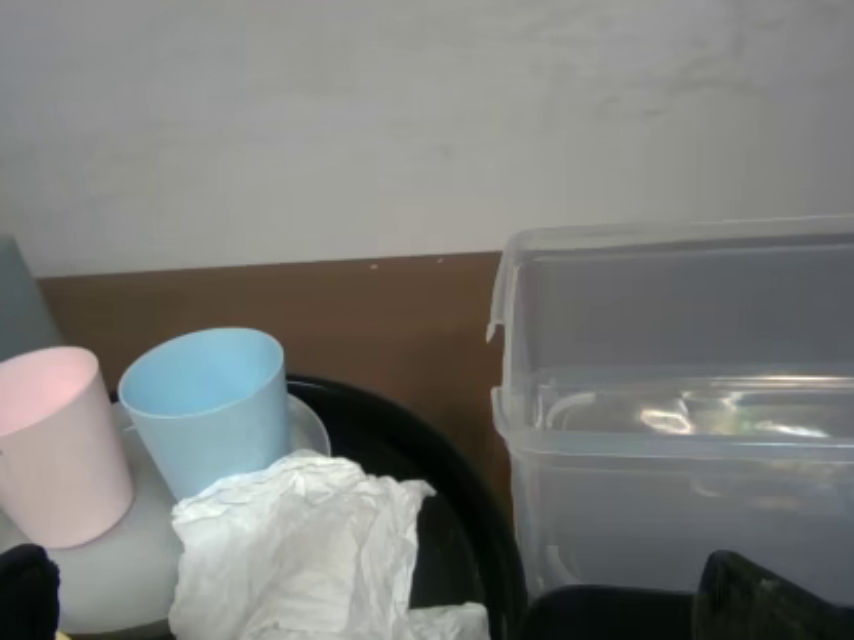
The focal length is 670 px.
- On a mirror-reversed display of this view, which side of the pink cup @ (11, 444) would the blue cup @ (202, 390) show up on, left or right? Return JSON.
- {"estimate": "left"}
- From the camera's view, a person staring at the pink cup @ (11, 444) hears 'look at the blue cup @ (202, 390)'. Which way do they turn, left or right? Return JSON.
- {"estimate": "right"}
